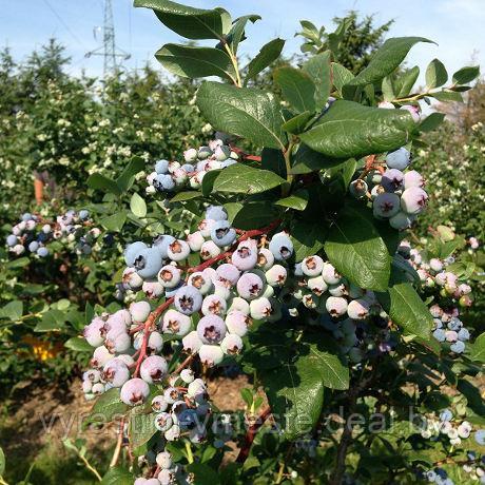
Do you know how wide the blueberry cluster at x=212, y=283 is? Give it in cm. 8.0 centimeters.
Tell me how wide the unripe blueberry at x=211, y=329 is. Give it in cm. 1.5 centimeters.
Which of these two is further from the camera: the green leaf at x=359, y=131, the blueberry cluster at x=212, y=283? The blueberry cluster.
